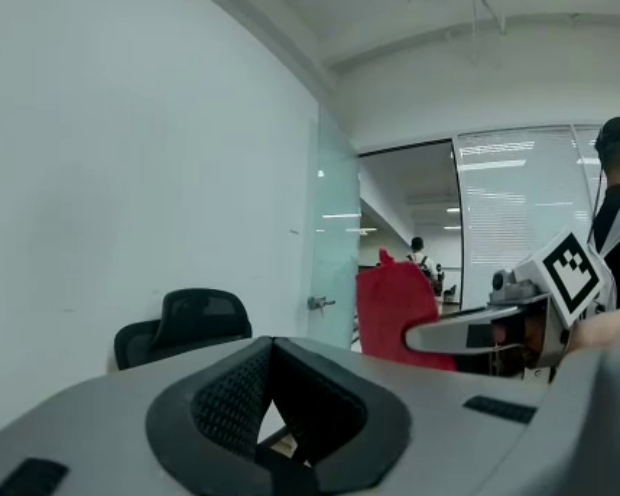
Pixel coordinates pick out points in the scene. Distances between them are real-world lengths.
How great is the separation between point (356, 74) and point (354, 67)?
12.8 centimetres

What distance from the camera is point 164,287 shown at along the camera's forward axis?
0.641 meters

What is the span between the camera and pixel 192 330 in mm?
613

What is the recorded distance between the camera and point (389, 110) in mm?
1979

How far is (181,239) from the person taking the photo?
0.697 metres

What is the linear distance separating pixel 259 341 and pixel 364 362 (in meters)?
0.050

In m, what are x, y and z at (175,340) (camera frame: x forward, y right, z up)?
(0.560, -0.395, -0.292)

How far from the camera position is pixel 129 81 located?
1.522 feet

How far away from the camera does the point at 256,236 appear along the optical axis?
1028 millimetres

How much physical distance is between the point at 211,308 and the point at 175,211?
0.369m

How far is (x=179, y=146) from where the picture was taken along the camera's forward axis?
2.197 ft

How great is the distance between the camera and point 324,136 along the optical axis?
5.274 feet

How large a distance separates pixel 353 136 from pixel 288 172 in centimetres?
126.6

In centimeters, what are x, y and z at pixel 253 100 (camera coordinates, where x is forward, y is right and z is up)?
(98.7, -27.8, 79.1)

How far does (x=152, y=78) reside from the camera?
533 mm

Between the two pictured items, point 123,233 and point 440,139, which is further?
point 440,139

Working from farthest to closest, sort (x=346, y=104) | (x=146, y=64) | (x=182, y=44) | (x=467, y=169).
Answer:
1. (x=346, y=104)
2. (x=467, y=169)
3. (x=182, y=44)
4. (x=146, y=64)

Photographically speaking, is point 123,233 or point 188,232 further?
point 188,232

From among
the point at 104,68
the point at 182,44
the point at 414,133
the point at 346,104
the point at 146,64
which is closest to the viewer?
the point at 104,68

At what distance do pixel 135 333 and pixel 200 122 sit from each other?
820 millimetres

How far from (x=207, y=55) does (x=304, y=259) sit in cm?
124.7

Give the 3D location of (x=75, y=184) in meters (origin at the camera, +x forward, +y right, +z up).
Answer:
(0.384, -0.649, 0.171)

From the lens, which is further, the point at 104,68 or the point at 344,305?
the point at 344,305
